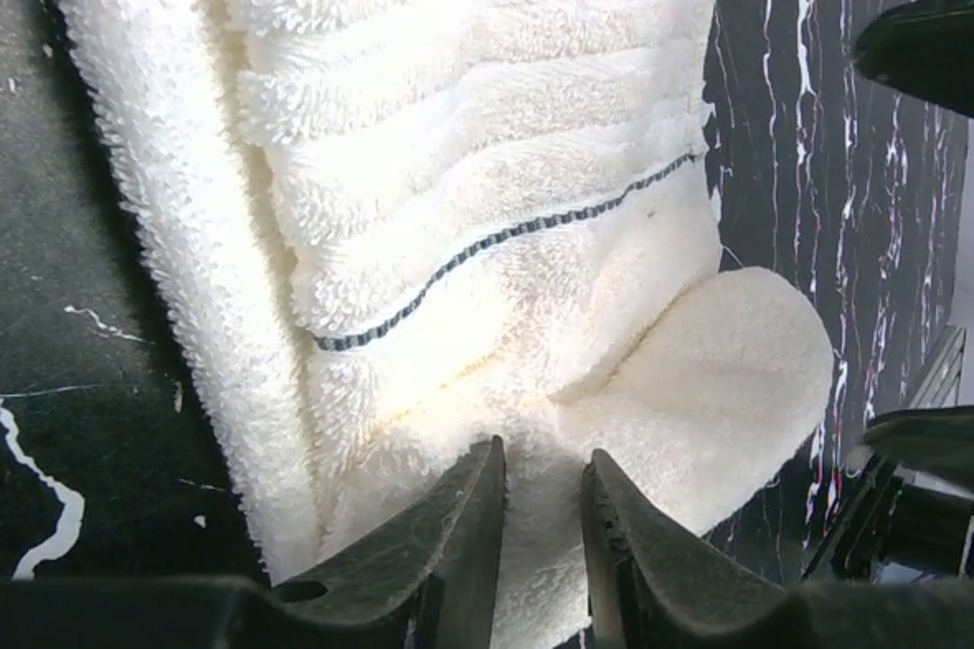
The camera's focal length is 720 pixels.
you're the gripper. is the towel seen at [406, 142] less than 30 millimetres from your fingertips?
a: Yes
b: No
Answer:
b: No
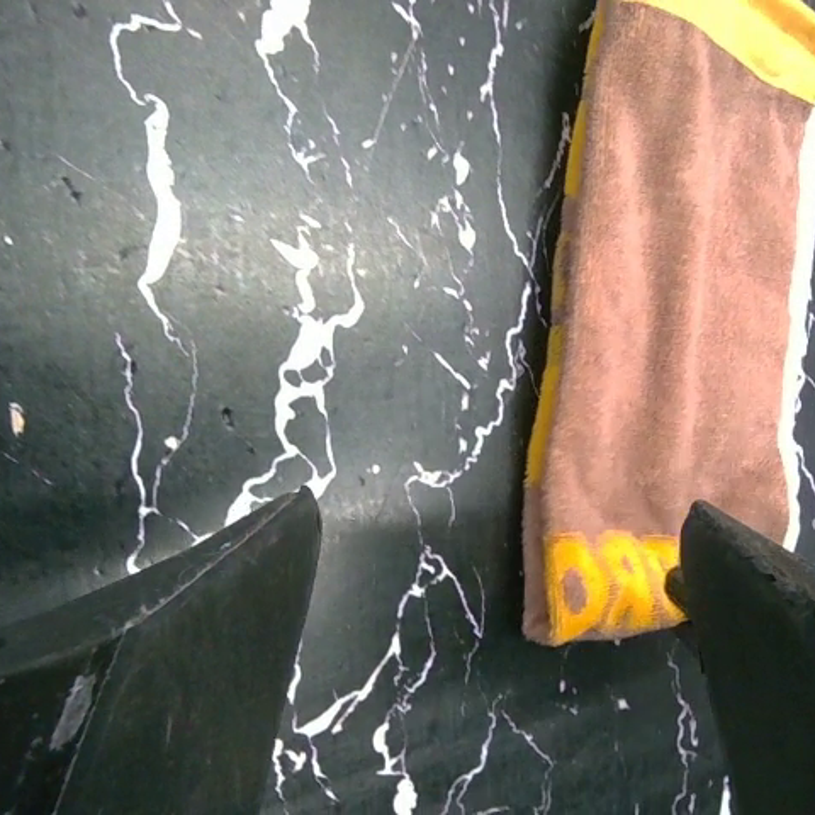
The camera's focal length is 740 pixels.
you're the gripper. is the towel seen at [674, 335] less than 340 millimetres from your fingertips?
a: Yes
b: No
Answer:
a: Yes
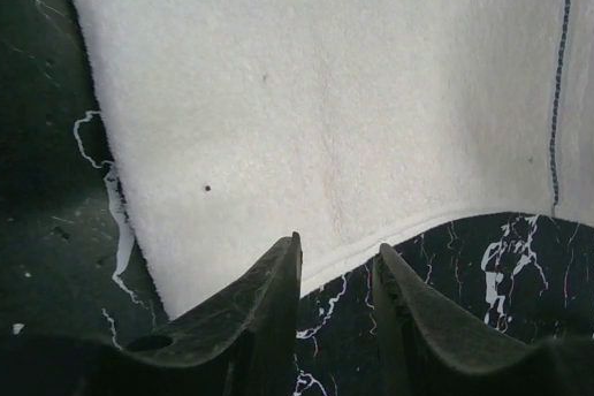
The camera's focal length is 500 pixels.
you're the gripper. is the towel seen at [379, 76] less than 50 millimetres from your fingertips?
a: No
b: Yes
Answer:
a: No
